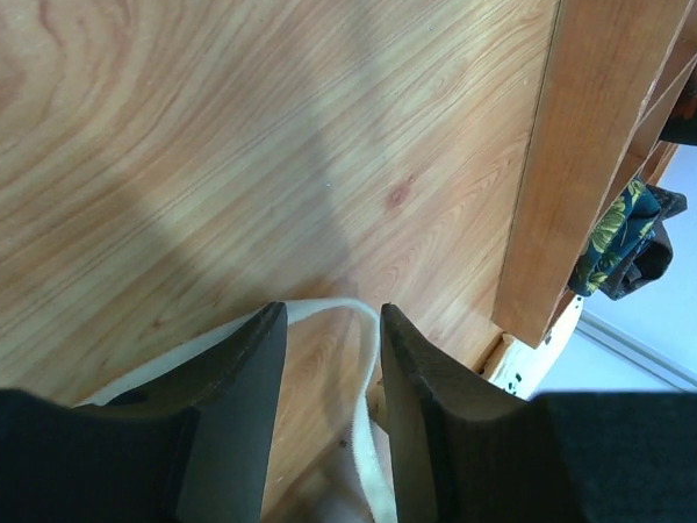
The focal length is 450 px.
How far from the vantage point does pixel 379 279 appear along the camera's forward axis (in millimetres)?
203

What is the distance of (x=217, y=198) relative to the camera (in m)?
0.110

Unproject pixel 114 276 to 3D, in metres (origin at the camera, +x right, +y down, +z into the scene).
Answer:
(-0.051, 0.003, 0.099)

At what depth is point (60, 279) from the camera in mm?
90

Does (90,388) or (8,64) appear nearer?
(8,64)

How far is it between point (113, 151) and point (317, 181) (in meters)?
0.062

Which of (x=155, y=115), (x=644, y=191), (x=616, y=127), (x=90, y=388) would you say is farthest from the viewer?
(x=644, y=191)

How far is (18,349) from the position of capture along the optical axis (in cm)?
9.1

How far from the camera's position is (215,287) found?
0.125 m

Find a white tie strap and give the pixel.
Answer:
(302, 310)

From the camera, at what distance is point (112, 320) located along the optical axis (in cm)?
10.5

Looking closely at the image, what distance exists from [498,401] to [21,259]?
0.087m

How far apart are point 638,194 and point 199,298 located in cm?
30.1

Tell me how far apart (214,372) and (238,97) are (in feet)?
0.193

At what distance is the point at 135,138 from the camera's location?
8.7cm

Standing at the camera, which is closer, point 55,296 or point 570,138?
point 55,296

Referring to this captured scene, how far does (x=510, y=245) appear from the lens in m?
0.336

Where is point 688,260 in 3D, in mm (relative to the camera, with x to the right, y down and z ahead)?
(417, -1, 546)
